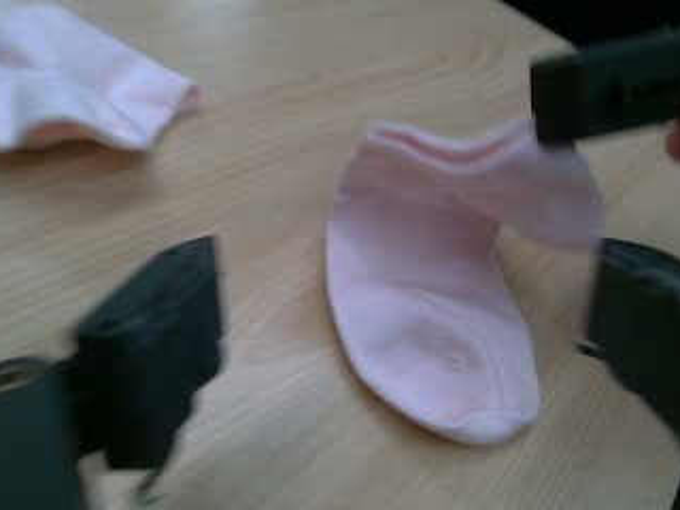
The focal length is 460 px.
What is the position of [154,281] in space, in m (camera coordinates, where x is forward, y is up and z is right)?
(0.080, -0.005, -0.032)

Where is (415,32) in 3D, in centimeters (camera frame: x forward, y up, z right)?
(37.7, 18.3, 6.3)

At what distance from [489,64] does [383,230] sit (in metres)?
0.265

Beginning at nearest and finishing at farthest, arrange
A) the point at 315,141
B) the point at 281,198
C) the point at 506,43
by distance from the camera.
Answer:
the point at 281,198
the point at 315,141
the point at 506,43

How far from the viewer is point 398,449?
141mm

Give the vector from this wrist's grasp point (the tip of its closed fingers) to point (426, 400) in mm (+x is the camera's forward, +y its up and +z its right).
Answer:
(38, -41, 14)

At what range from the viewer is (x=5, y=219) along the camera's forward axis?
0.160 m

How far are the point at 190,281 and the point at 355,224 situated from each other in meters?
0.107

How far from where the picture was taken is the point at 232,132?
0.224 meters

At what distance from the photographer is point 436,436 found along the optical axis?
147 millimetres

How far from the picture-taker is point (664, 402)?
0.070m

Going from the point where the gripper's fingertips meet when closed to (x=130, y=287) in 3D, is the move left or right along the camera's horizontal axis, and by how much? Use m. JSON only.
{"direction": "left", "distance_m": 0.049}

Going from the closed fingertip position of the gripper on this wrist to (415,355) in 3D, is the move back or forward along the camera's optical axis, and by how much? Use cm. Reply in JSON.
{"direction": "forward", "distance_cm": 4.8}

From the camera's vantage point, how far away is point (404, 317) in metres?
0.168

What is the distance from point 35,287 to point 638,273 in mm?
161

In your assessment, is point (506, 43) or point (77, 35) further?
point (506, 43)

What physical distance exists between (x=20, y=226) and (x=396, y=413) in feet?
0.462

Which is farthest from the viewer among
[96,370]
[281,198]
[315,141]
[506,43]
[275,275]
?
[506,43]

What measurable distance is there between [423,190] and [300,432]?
94 mm

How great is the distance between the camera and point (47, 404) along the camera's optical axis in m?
0.062

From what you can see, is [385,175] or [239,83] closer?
[385,175]

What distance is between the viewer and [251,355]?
14.9 centimetres

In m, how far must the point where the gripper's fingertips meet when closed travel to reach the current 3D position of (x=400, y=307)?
0.060

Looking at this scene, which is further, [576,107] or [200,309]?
[576,107]

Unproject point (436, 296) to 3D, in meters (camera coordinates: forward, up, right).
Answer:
(0.178, -0.016, 0.038)

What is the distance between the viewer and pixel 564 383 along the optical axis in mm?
175

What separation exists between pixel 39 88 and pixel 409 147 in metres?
0.134
